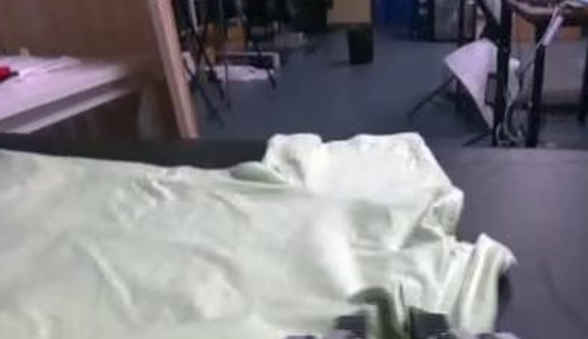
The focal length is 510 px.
If I'm looking through this camera, how far away is the spot at (456, 88)?
A. 6.41 meters
B. 3.46 meters
C. 11.91 meters
B.
how far away is the shirt located at (150, 282) from the spot at (136, 76)
A. 1.36 meters
B. 0.64 meters
C. 0.44 meters
D. 0.94 meters
D.
Which object, the spot at (291, 117) or the shirt located at (150, 282), has more distance to the camera?
A. the spot at (291, 117)
B. the shirt located at (150, 282)
A.
Is the spot at (273, 122) nearer than 8.2 meters to the camera or not?
A. Yes
B. No
A.
the spot at (451, 94) further than 7 meters from cam
A. Yes
B. No
B.
